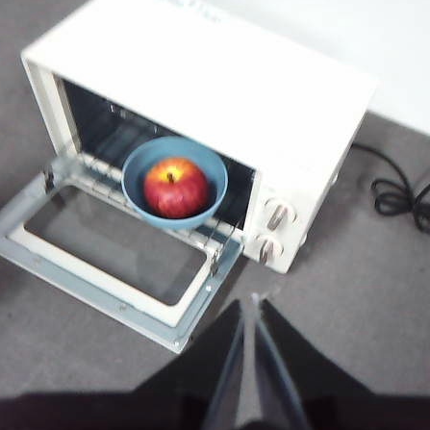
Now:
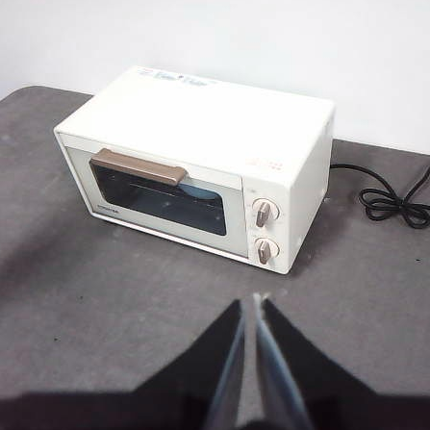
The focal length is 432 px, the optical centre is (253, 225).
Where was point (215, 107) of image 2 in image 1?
[233, 61]
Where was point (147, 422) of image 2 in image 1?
on the gripper
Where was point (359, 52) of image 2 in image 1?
[408, 13]
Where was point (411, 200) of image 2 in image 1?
[424, 199]
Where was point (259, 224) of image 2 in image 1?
[270, 227]
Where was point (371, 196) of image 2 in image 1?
[384, 188]
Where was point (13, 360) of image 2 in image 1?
out of view
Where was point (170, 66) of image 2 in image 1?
out of view
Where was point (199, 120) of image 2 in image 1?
[213, 78]
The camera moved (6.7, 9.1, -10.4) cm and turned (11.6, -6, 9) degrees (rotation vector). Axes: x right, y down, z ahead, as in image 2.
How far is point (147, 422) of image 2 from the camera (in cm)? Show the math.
Match in image 1: it moves with the camera, so can't triangulate
Depth by eye ≈ 5.2 cm
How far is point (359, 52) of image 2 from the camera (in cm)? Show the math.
Match in image 1: (408, 13)
Lens distortion: small
Corrected for the turn = (408, 13) rotated by (-11.6, 6, -9) degrees = (419, 83)
Disparity in x = 419 - 359 = 60 px
Pixels from centre = 419 - 253 = 166 px
Depth = (focal length * move right - pixels from centre * move ahead) / disparity = (432 * 6.7 - 166 * (-10.4)) / 60 = (2894.4 - (-1726.4)) / 60 = 4620.8 / 60 = 77.0 cm
